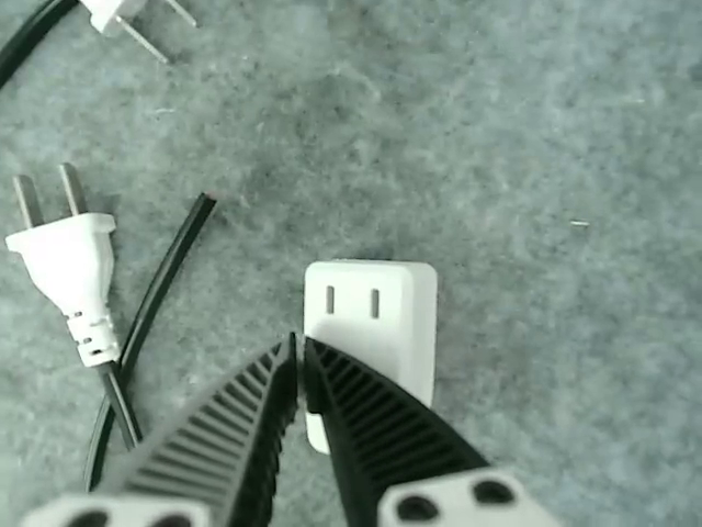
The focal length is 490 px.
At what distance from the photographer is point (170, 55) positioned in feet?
0.42

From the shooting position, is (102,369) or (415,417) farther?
(102,369)

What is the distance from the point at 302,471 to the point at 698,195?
0.444 feet

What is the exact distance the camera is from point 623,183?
13.7 centimetres

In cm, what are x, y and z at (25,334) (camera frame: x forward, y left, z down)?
(13.6, 8.8, 1.9)

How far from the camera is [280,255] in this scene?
0.446 feet

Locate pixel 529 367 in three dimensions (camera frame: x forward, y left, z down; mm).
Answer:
(142, -52, 30)

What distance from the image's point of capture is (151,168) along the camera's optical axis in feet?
0.43

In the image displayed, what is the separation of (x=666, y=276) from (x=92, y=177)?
0.16m

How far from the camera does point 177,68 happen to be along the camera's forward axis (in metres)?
0.13

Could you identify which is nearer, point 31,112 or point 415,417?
point 415,417

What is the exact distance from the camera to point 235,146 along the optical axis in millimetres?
132

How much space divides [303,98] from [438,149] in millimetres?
39

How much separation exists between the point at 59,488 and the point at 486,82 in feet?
0.54

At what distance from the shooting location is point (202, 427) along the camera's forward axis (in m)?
0.09

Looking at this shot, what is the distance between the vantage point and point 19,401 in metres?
0.14

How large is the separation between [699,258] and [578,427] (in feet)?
0.19

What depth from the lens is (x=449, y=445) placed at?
86 mm

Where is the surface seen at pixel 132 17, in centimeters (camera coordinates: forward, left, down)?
(12.8, 5.6, -6.3)

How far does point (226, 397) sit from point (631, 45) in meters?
0.14
